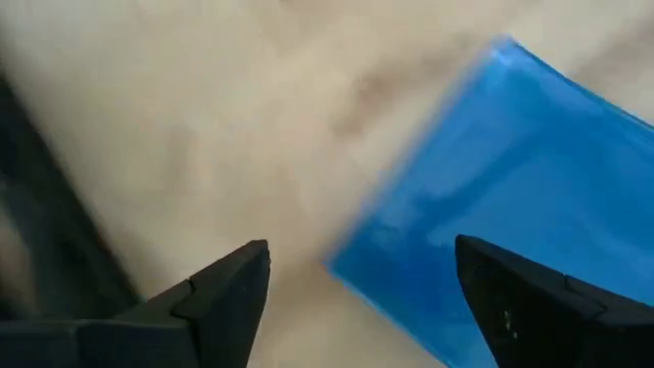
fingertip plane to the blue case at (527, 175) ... 7.2 centimetres
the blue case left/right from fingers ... 9.6 centimetres to the right
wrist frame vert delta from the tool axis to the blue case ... 0.1 centimetres up
